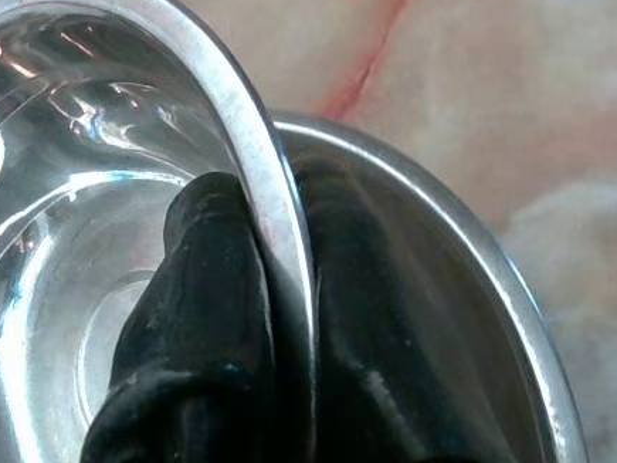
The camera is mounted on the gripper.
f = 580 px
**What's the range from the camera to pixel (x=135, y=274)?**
13.0 cm

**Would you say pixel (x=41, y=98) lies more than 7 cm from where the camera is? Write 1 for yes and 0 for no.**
1

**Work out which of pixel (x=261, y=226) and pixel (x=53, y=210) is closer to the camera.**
Pixel (x=261, y=226)

